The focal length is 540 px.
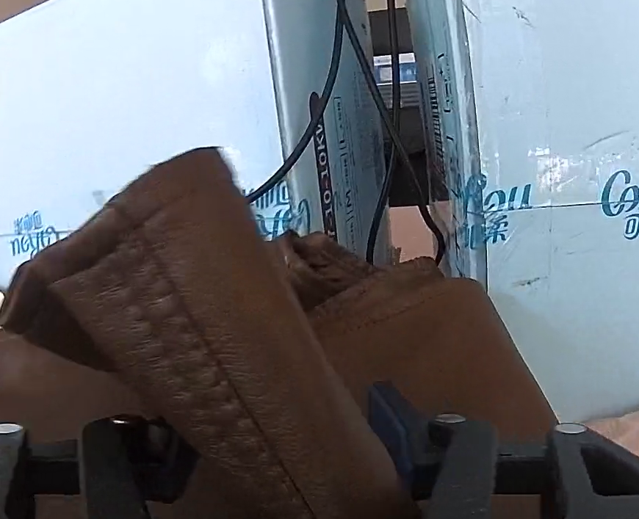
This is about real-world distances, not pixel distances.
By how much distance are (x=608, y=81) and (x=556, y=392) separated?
12.4cm

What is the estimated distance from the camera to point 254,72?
21.1 cm

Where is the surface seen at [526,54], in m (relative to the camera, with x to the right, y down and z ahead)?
(0.075, -0.072, 0.176)

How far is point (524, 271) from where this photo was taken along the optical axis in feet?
0.65

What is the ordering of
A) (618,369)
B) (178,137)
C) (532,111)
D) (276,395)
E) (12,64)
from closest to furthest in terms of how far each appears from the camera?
(276,395) < (532,111) < (618,369) < (178,137) < (12,64)

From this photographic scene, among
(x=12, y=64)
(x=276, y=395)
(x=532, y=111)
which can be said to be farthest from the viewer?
(x=12, y=64)

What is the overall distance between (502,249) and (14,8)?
2.64 metres

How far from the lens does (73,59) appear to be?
0.24 metres

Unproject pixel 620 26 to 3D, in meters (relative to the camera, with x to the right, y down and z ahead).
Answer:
(0.113, -0.086, 0.168)

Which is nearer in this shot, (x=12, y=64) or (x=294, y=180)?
(x=294, y=180)

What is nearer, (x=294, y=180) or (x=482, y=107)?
(x=482, y=107)

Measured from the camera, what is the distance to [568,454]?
77 millimetres

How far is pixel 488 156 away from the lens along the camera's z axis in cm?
19.0

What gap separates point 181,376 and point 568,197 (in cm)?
16.3

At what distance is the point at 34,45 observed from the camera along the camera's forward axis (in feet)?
0.82

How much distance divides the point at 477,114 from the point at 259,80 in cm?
8.7

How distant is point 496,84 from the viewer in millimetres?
182

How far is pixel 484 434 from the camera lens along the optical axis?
0.09 meters

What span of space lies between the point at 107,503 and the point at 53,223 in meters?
0.25

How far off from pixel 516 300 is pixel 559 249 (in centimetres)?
2.6

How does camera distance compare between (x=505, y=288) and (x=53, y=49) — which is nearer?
(x=505, y=288)

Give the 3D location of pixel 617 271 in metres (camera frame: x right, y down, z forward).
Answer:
(0.117, 0.004, 0.192)

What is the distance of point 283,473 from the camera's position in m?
0.08
